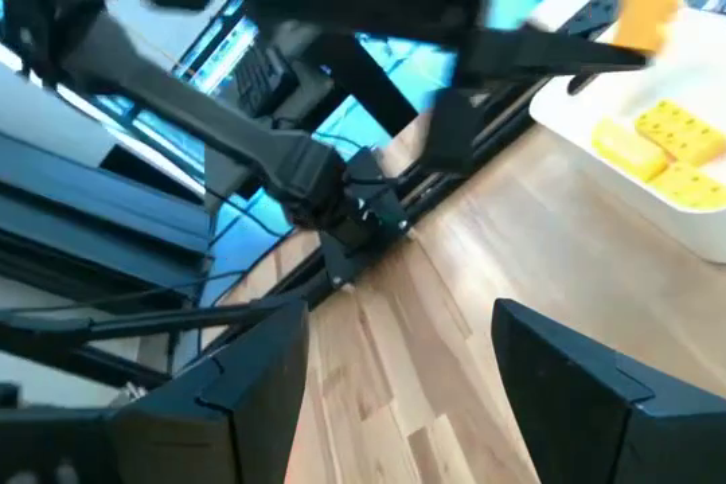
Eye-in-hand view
How far is the white tray seen at x=718, y=69 beyond where the jaws currently end, along the gripper axis? In m, please. Answer in JSON.
Answer:
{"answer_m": 0.287}
How far is the small yellow-orange studded plastic brick seen at x=691, y=140 beyond where the jaws currently end, along the gripper axis? In m, please. Answer in JSON.
Answer:
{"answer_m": 0.244}
Vertical misalignment, gripper frame, to the small yellow-orange studded plastic brick seen at x=691, y=140: how much and which way? In m, please. Answer in JSON. Positive means up.
Answer:
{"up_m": 0.013}
Which horizontal and vertical shift centers the end effector on the white tray seen at x=718, y=69? In m, please. Answer in JSON. Count right and up as positive.
Answer:
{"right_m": 0.281, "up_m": 0.065}
If you want to line up with the small yellow-orange studded plastic brick seen at x=691, y=140, is it a left or a right move? Answer in JSON.
Answer:
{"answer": "right"}
